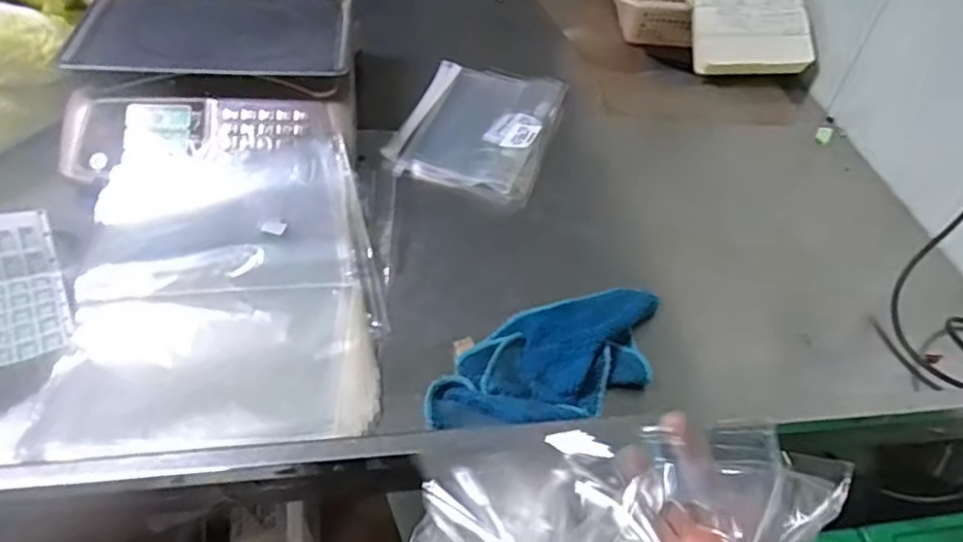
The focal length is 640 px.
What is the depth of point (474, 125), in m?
0.90
